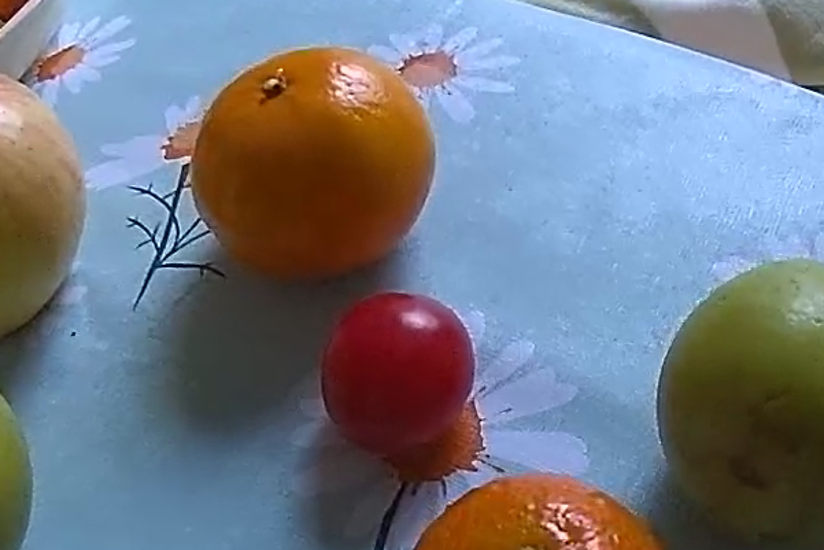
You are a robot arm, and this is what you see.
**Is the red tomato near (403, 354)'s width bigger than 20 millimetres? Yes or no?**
Yes

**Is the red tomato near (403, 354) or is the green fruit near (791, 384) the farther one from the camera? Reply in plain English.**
Comparing how far the red tomato near (403, 354) and the green fruit near (791, 384) are from the camera, the farther is the red tomato.

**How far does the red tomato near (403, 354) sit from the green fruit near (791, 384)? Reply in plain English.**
The estimated distance from the red tomato near (403, 354) to the green fruit near (791, 384) is 72 millimetres.

